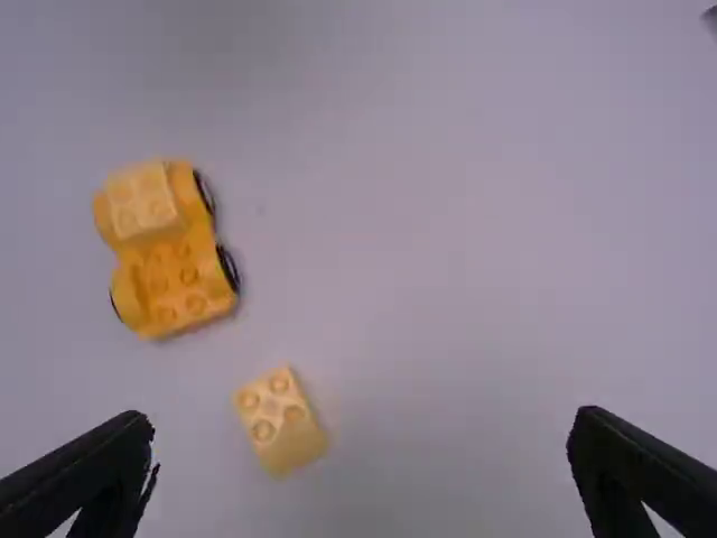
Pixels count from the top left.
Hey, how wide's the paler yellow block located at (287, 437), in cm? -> Roughly 3.3 cm.
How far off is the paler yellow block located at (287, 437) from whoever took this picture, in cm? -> Roughly 22.0 cm.
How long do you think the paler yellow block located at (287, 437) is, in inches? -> Roughly 1.9 in.
